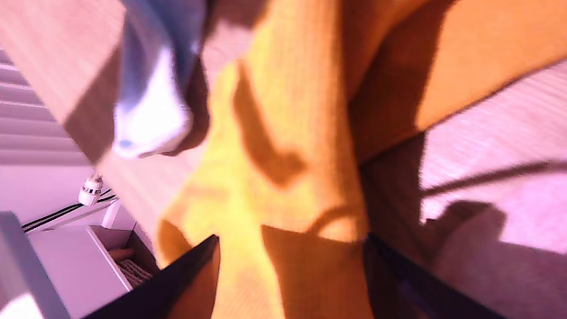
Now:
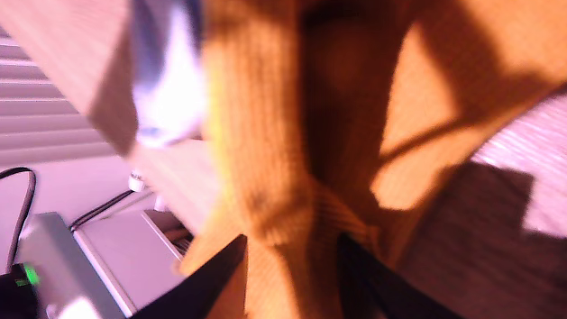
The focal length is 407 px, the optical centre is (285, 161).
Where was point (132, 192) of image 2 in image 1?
[81, 205]
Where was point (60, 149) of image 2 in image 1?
[15, 153]
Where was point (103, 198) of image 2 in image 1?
[50, 209]
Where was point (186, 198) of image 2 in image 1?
[147, 205]
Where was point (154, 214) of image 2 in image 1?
[100, 230]
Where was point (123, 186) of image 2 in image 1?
[74, 198]
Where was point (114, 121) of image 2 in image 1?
[90, 131]
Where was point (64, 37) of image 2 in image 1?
[53, 52]
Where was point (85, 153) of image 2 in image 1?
[39, 161]
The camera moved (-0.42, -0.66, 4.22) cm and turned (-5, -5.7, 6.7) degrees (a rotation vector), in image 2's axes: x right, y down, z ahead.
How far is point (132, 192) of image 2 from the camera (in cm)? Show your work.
In image 1: (81, 205)
Lens distortion: small
With the camera's turn undone = (81, 205) rotated by (5, 5.7, -6.7) degrees = (135, 188)
Parallax in y = 188 - 192 = -4 px, too small to triangulate
Depth by eye: about 118.2 cm
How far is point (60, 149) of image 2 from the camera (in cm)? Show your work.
In image 1: (15, 153)
Lens distortion: small
With the camera's turn undone = (15, 153) rotated by (5, 5.7, -6.7) degrees = (68, 146)
Parallax in x = 68 - 60 = 8 px, too small to triangulate
Depth by eye: about 92.3 cm
